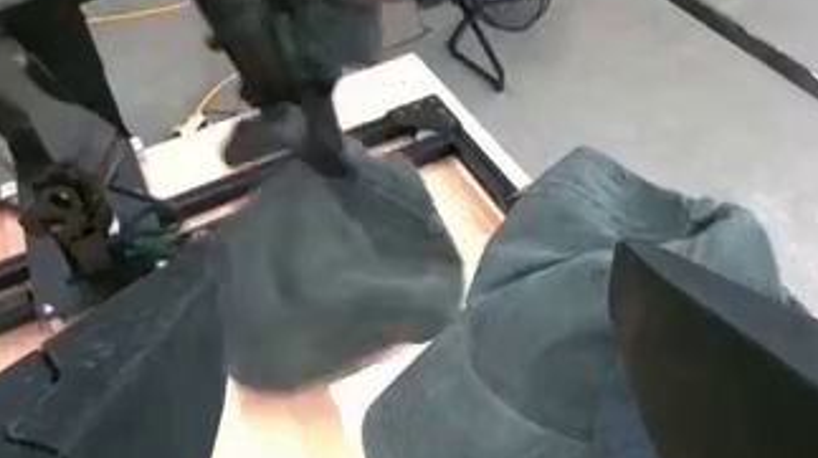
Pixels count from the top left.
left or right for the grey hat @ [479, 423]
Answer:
For the grey hat @ [479, 423], it's right.
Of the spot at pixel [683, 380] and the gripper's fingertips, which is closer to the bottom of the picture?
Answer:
The spot at pixel [683, 380] is closer to the bottom edge than the gripper's fingertips.
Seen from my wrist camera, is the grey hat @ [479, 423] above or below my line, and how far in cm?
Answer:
A correction of 20.7 centimetres down.
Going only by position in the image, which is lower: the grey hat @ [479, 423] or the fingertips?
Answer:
In the image, the grey hat @ [479, 423] appears lower than the fingertips.
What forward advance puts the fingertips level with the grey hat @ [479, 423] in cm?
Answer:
Looks like 21.5 centimetres.
